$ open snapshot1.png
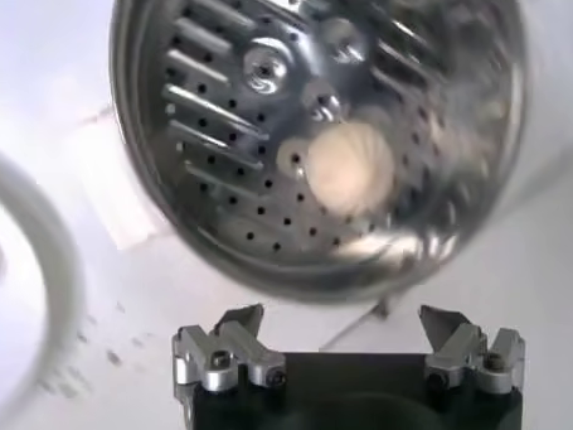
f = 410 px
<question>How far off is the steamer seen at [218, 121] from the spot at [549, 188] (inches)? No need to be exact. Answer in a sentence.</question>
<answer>I'd say 17 inches.</answer>
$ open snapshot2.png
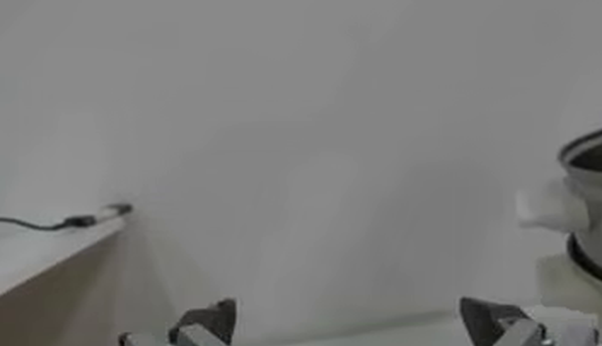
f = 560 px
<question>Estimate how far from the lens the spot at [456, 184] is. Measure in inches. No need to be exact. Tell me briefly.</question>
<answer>Depth: 26 inches.</answer>
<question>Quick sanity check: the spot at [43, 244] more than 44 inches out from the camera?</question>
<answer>no</answer>
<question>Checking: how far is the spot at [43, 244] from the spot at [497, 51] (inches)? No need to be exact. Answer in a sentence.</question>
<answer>They're about 22 inches apart.</answer>
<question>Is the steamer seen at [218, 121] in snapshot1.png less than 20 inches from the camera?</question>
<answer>yes</answer>
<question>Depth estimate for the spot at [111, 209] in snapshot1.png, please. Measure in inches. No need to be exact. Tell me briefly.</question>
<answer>Roughly 16 inches.</answer>
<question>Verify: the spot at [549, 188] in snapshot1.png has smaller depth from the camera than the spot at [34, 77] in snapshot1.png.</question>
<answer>no</answer>
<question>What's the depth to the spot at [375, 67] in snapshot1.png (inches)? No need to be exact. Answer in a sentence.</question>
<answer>It's about 14 inches away.</answer>
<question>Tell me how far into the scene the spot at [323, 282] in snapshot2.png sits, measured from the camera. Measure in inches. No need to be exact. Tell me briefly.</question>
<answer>Somewhere near 28 inches.</answer>
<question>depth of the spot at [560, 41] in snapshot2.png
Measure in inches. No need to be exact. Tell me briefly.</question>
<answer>Looks like 25 inches.</answer>
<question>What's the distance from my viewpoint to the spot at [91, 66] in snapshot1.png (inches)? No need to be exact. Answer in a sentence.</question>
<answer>That's 17 inches.</answer>
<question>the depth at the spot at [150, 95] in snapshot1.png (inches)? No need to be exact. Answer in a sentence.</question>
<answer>I'd say 12 inches.</answer>
